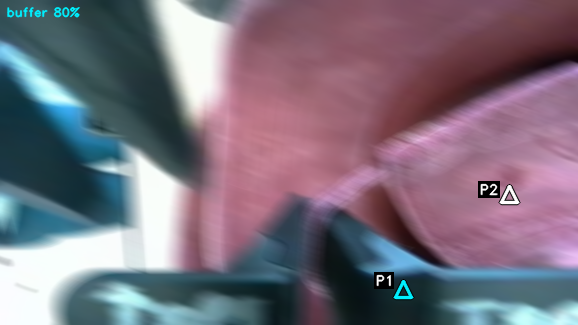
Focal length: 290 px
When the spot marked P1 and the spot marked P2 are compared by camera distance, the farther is the spot marked P2.
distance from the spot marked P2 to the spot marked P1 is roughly 12.7 centimeters
